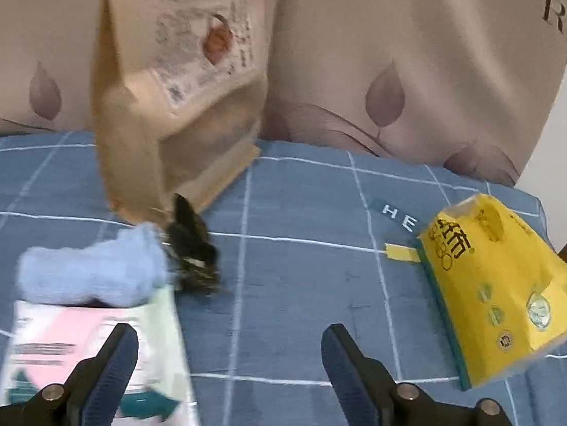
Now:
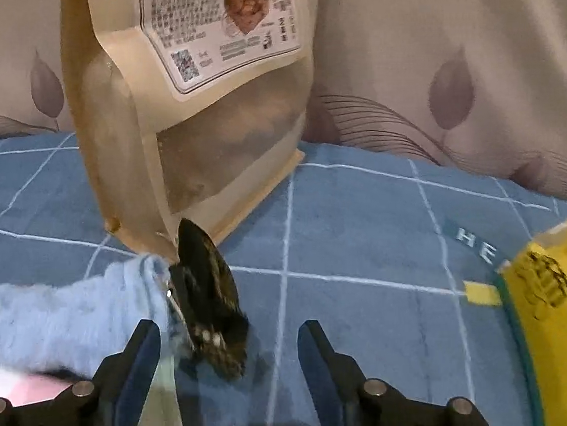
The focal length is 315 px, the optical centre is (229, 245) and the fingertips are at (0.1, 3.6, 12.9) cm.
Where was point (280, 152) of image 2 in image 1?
[239, 149]
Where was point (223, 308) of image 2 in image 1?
[204, 246]
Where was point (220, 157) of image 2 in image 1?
[196, 154]
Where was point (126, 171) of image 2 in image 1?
[132, 166]
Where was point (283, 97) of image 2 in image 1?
[243, 109]
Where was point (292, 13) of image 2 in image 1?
[251, 44]
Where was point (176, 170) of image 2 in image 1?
[168, 165]
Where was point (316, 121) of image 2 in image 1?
[270, 123]
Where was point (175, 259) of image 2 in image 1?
[170, 221]
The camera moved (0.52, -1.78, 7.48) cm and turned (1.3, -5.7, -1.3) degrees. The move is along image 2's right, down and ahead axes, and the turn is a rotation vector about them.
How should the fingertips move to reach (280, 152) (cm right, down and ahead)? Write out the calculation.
In image 1: (239, 149)
Lens distortion: small
Corrected for the turn = (239, 149) rotated by (-1.3, 5.7, 1.3) degrees = (273, 157)
Disparity in x = 273 - 280 = -7 px, too small to triangulate
Estimated depth: about 22.7 cm
Right of the camera: about 3.8 cm
Down from the camera: about -7.0 cm
From the fingertips = (right, down, depth) - fingertips = (3.8, -7.0, 22.7) - (0.1, 3.6, 12.9) = (3.7, -10.6, 9.8) cm
Would the fingertips close on that exact spot? no
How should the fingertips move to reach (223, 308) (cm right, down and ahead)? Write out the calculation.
In image 1: (204, 246)
Lens distortion: small
Corrected for the turn = (204, 246) rotated by (-1.3, 5.7, 1.3) degrees = (235, 253)
Disparity in y = 253 - 308 = -55 px
Pixels from centre = 253 - 245 = 8 px
Depth = (focal length * move down - pixels from centre * move ahead) / disparity = (315 * (-1.78) - 8 * 7.48) / (-55) = (-560.7 - 59.84) / (-55) = -620.54 / (-55) = 11.3 cm
Right of the camera = (x - centre x) * depth / focal length = (223 - 229) * 11.3 / 315 = -0.2 cm
Down from the camera = (y - centre y) * depth / focal length = (308 - 245) * 11.3 / 315 = 2.3 cm
From the fingertips = (right, down, depth) - fingertips = (-0.2, 2.3, 11.3) - (0.1, 3.6, 12.9) = (-0.3, -1.3, -1.6) cm
Would the fingertips close on that exact spot? maybe
